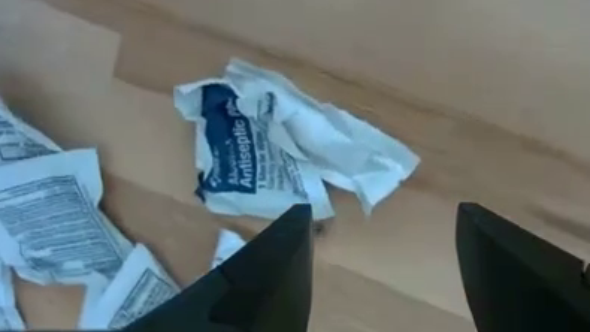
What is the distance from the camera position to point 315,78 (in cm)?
13.5

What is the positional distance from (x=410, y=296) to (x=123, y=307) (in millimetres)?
94

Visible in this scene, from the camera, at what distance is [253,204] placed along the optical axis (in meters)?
0.15

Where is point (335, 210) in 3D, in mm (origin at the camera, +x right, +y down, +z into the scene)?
(12, 13, 147)

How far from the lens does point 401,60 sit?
127 millimetres

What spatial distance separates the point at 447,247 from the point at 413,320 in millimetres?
28

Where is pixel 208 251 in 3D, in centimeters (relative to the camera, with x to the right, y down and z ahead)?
(-2.8, 2.8, 16.3)

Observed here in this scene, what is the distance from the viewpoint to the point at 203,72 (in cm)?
14.3

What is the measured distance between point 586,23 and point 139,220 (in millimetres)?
144

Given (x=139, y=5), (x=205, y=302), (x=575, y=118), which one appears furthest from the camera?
(x=139, y=5)

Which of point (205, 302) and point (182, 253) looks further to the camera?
point (182, 253)

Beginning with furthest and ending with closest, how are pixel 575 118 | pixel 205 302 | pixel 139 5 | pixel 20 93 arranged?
pixel 20 93, pixel 139 5, pixel 575 118, pixel 205 302

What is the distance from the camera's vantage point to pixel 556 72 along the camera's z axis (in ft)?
0.39

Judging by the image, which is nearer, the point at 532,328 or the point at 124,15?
the point at 532,328

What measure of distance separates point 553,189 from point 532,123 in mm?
20

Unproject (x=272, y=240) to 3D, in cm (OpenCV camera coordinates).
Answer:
(-0.4, 1.3, 8.7)

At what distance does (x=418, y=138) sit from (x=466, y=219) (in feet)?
0.13

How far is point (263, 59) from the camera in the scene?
0.450 feet

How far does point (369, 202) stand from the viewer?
0.14 metres

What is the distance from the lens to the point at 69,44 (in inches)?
5.96

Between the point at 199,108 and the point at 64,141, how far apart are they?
0.05 m

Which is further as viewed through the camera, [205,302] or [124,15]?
[124,15]

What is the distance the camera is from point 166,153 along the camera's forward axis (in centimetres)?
15.5
